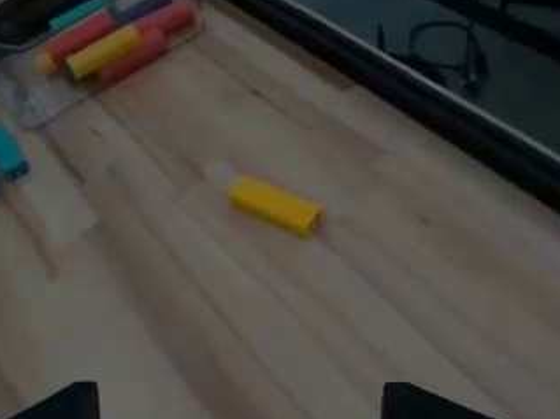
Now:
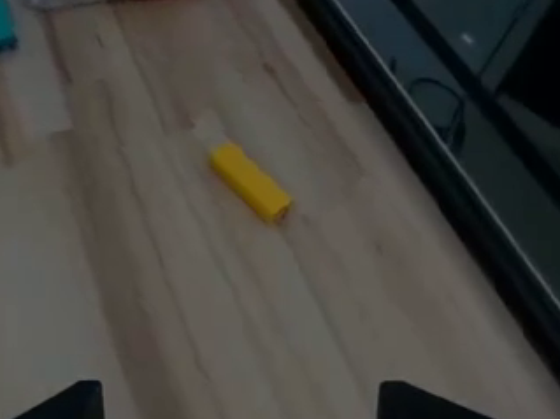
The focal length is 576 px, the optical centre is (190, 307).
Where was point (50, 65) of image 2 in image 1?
[61, 172]
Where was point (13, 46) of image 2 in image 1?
[25, 169]
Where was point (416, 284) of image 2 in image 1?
[475, 240]
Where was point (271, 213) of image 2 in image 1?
[304, 227]
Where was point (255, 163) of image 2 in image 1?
[273, 186]
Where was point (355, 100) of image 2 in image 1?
[347, 87]
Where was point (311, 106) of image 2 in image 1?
[307, 110]
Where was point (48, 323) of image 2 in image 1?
[136, 406]
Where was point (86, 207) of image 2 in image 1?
[135, 287]
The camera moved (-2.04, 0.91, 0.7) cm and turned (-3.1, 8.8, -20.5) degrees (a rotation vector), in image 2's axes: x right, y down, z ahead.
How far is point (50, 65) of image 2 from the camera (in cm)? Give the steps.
In image 1: (61, 172)
Lens distortion: small
Without the rotation = (61, 172) rotated by (3.1, -8.8, 20.5) degrees = (29, 78)
Parallax in x = 29 - 50 = -21 px
Pixels from centre = 29 - 190 = -161 px
Depth = (focal length * move right - pixels from centre * move ahead) / parallax = (576 * (-2.04) - (-161) * 0.7) / (-21) = (-1175.04 - (-112.7)) / (-21) = -1062.34 / (-21) = 50.6 cm
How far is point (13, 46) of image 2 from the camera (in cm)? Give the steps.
In image 1: (25, 169)
Lens distortion: small
Without the rotation = (25, 169) rotated by (3.1, -8.8, 20.5) degrees = (-7, 59)
Parallax in x = -7 - 13 = -20 px
Pixels from centre = -7 - 190 = -197 px
Depth = (focal length * move right - pixels from centre * move ahead) / parallax = (576 * (-2.04) - (-197) * 0.7) / (-20) = (-1175.04 - (-137.9)) / (-20) = -1037.14 / (-20) = 51.9 cm
